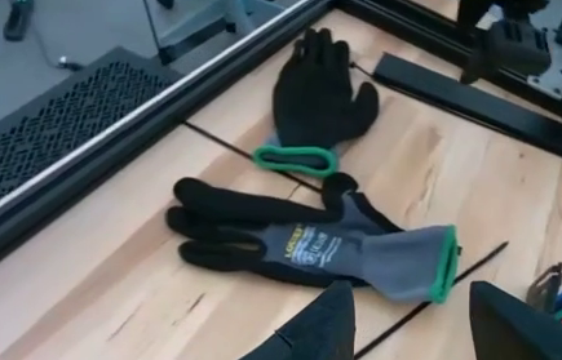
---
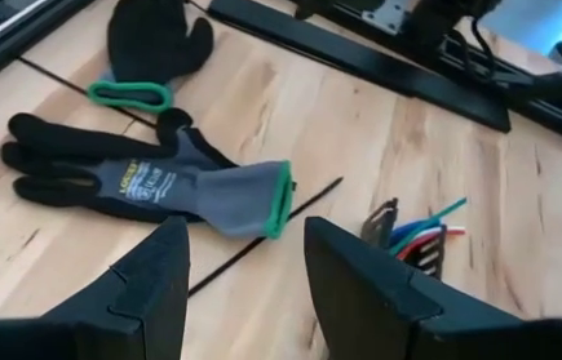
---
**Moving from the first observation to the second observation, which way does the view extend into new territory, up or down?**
down

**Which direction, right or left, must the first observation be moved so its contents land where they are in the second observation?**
left

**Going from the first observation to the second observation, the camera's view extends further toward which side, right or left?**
right

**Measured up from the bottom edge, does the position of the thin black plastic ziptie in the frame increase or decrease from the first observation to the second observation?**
increase

